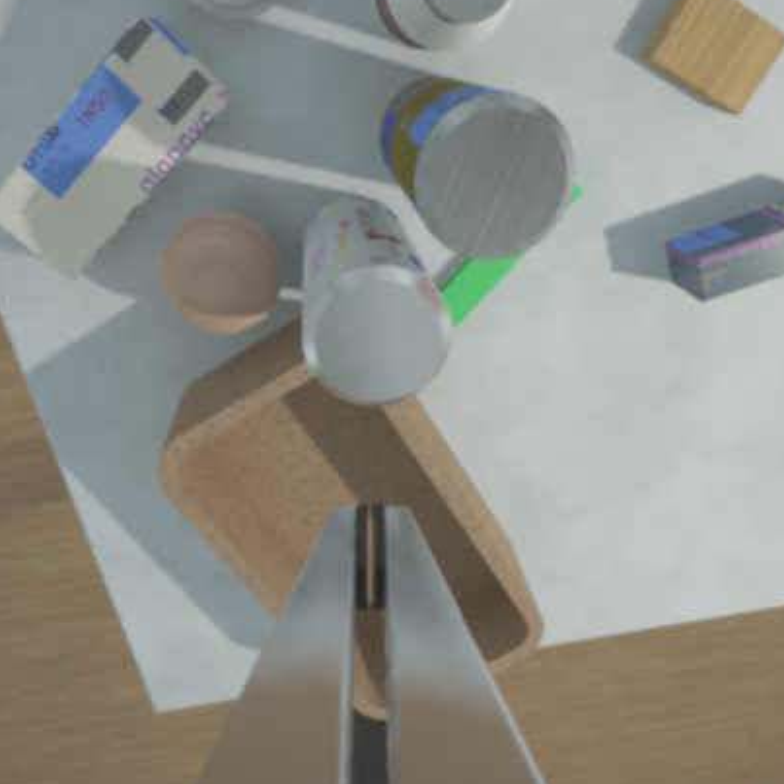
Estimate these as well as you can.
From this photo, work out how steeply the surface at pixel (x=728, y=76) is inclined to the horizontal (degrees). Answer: 0
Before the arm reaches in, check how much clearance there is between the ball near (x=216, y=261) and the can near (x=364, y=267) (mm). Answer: 10
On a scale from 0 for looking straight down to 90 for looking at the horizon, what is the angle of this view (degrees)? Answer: 26
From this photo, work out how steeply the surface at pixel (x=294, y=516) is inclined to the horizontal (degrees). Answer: 0
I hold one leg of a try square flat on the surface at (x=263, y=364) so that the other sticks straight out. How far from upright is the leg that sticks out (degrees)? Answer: 90
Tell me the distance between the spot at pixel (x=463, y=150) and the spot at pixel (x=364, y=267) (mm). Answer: 49
